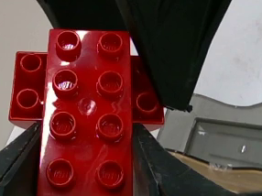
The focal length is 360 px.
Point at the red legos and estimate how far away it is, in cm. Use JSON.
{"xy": [84, 114], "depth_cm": 12.6}
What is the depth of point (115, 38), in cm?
13.8
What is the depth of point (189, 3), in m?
0.141
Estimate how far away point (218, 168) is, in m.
0.404
